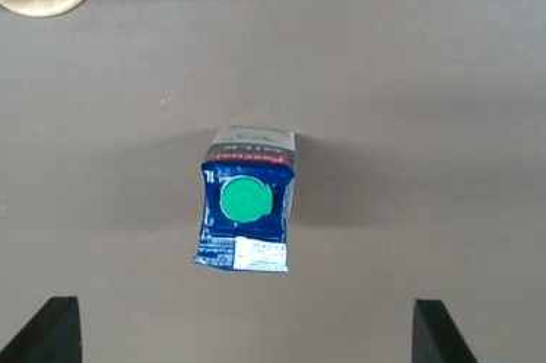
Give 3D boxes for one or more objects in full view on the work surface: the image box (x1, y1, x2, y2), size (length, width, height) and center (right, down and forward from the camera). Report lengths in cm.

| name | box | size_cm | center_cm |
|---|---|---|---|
| blue snack packet | [194, 127, 295, 273] | [8.0, 6.7, 20.2] | [-1.8, -0.1, 49.9] |

